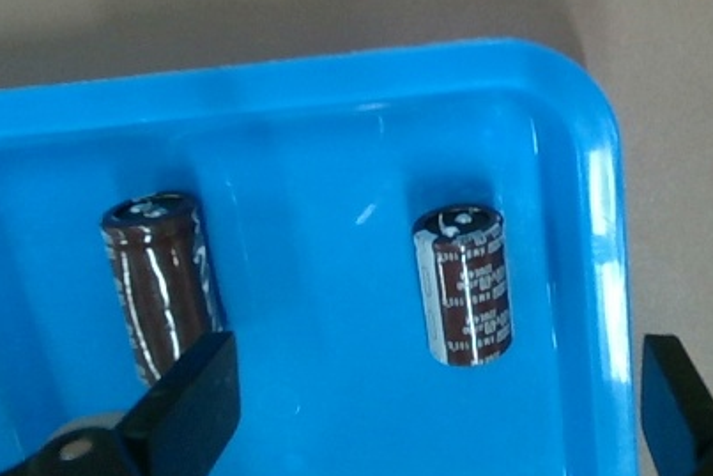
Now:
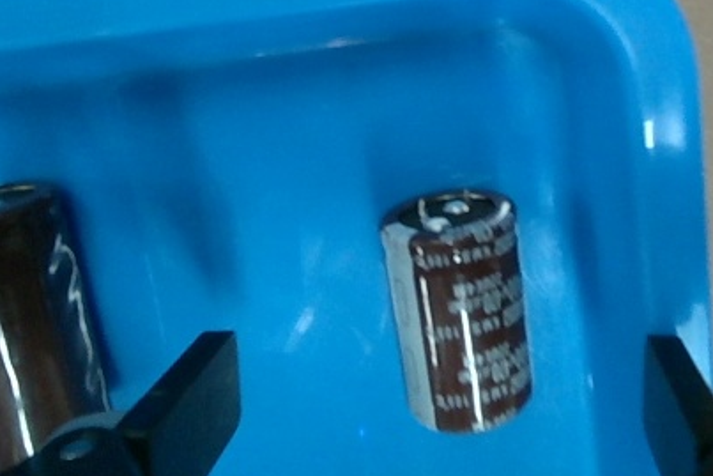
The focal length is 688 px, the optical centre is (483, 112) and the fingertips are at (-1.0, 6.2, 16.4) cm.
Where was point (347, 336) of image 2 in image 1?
[388, 298]
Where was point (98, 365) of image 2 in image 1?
[217, 316]
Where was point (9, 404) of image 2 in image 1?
[168, 338]
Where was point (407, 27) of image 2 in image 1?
[428, 102]
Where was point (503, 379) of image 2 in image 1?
[491, 332]
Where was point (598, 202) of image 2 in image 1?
[559, 220]
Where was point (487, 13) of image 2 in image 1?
[483, 97]
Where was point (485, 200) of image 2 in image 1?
[483, 214]
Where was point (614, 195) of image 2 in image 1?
[567, 217]
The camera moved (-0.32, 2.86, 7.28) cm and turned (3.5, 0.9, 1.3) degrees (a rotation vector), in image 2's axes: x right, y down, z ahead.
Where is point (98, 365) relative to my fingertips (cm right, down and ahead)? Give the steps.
Same point in image 1: (217, 316)
Lens distortion: small
Without the rotation = (217, 316) rotated by (-3.5, -0.9, -1.3) degrees = (204, 370)
Disparity in x = 204 - 98 = 106 px
Pixels from centre = 204 - 483 = -279 px
Depth = (focal length × move right - pixels from centre × move ahead) / disparity = (688 × (-0.32) - (-279) × 7.28) / 106 = (-220.16 - (-2031.12)) / 106 = 1810.96 / 106 = 17.1 cm
Right of the camera ≈ -9.7 cm
Down from the camera ≈ 6.4 cm
Offset = (right, down, depth) - fingertips = (-9.7, 6.4, 17.1) - (-1.0, 6.2, 16.4) = (-8.7, 0.2, 0.7) cm
Would closing now pinch that exact spot? no
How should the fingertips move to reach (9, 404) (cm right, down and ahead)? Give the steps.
Same point in image 1: (168, 338)
Lens distortion: small
Without the rotation = (168, 338) rotated by (-3.5, -0.9, -1.3) degrees = (153, 395)
Disparity in x = 153 - 9 = 144 px
Pixels from centre = 153 - 483 = -330 px
Depth = (focal length × move right - pixels from centre × move ahead) / disparity = (688 × (-0.32) - (-330) × 7.28) / 144 = (-220.16 - (-2402.4)) / 144 = 2182.24 / 144 = 15.2 cm
Right of the camera = (x - centre x) × depth / focal length = (9 - 483) × 15.2 / 688 = -10.5 cm
Down from the camera = (y - centre y) × depth / focal length = (404 - 112) × 15.2 / 688 = 6.5 cm
Offset = (right, down, depth) - fingertips = (-10.5, 6.5, 15.2) - (-1.0, 6.2, 16.4) = (-9.5, 0.3, -1.2) cm
Would closing now pinch that exact spot? no
